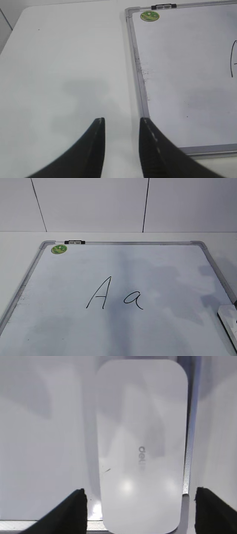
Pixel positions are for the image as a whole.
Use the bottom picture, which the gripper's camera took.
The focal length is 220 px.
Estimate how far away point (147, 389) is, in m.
0.145
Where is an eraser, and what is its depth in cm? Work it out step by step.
Location: (141, 445)
Edges: (98, 447), (185, 447)
Size in pixels = 185 - 98 = 87 px
Physical size ≈ 6.0 cm
Distance = focal length * physical size / size in pixels = 220 * 6.0 / 87 = 15.2 cm
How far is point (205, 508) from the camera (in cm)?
10.4
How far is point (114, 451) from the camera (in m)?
0.152
